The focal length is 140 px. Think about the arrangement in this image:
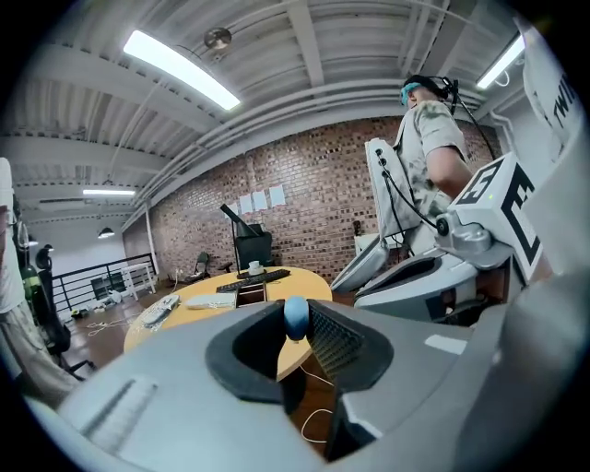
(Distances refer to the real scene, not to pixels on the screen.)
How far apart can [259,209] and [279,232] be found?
1.609 feet

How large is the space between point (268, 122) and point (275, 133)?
25.8cm

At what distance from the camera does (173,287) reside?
9.342 feet

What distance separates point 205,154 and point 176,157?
542 millimetres

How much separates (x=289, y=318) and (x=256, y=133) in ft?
8.631

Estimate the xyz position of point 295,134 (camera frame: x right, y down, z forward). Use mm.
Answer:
(19, -1511, 1829)

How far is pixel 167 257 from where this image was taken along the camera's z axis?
3.078 m

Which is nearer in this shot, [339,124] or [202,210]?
[339,124]

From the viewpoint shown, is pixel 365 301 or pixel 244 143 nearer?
pixel 365 301

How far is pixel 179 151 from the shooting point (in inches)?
85.64

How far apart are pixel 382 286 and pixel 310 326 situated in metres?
0.076

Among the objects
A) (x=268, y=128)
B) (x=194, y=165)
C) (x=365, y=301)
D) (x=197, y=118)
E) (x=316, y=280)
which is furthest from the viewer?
(x=194, y=165)

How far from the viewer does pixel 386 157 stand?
423mm

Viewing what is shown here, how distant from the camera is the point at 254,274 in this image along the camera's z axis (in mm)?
922

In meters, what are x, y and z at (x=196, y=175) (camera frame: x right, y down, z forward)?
(-2.019, -1.218, 2.412)

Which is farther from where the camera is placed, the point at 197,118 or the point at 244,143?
the point at 244,143

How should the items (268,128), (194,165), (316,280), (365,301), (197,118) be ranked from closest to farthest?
(365,301) < (316,280) < (197,118) < (268,128) < (194,165)

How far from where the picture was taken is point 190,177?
8.111ft

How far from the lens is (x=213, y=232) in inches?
96.14

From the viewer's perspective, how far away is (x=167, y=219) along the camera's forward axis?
288.7 centimetres

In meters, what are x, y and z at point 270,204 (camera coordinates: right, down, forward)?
(-0.358, -0.455, 2.057)

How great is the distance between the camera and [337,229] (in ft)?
6.039

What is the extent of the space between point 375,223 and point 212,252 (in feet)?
9.396
